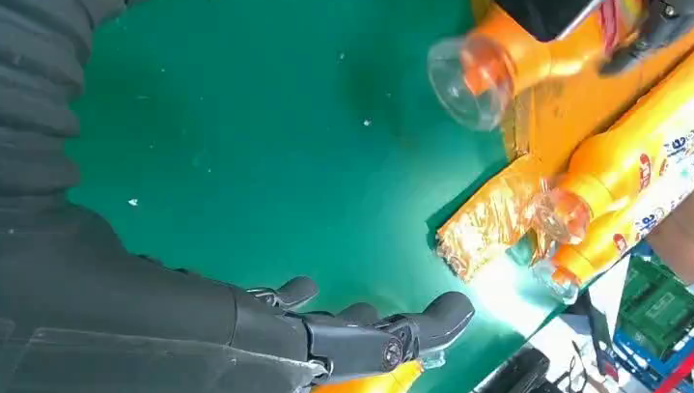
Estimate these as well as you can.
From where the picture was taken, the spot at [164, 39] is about 21 cm away.
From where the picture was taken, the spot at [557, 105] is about 39 cm away.
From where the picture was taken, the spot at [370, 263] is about 38 cm away.
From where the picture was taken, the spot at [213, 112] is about 24 cm away.
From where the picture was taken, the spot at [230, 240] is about 29 cm away.
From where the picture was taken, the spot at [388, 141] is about 32 cm away.
